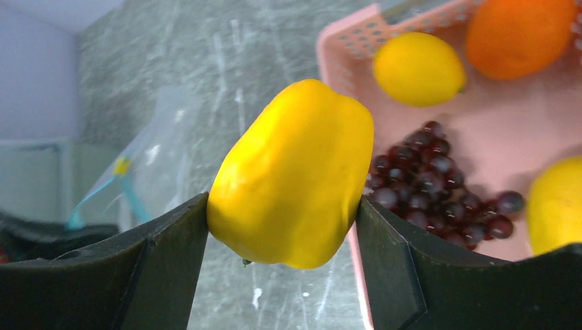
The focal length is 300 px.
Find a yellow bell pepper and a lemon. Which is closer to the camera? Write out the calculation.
Yellow bell pepper: pixel (289, 181), depth: about 12.4 cm
Lemon: pixel (418, 71), depth: about 26.7 cm
Compare the depths: 12.4 < 26.7
Closer to the camera: yellow bell pepper
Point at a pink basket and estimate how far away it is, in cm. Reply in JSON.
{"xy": [512, 122], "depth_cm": 27.7}
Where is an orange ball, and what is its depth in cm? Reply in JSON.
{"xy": [518, 32], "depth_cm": 21.8}
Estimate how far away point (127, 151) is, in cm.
60.3
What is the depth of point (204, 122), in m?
0.49
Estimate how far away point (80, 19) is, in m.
0.69
